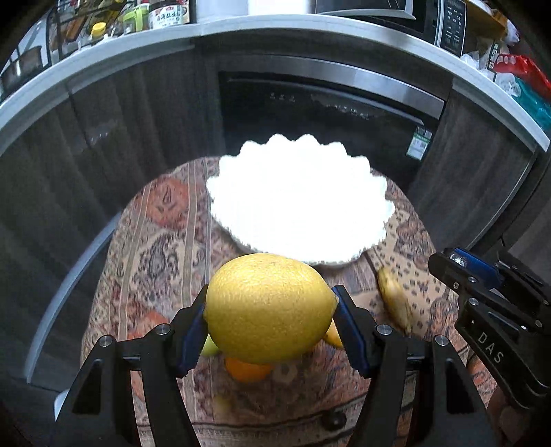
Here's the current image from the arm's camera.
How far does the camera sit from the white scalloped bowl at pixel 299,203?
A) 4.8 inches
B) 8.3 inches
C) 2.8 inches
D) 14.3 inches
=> D
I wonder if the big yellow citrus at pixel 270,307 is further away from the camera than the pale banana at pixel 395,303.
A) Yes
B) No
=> B
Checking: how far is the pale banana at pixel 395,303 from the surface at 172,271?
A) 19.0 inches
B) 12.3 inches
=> B
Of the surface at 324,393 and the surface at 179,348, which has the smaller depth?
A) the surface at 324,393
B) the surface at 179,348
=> B
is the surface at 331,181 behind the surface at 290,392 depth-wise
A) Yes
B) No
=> A
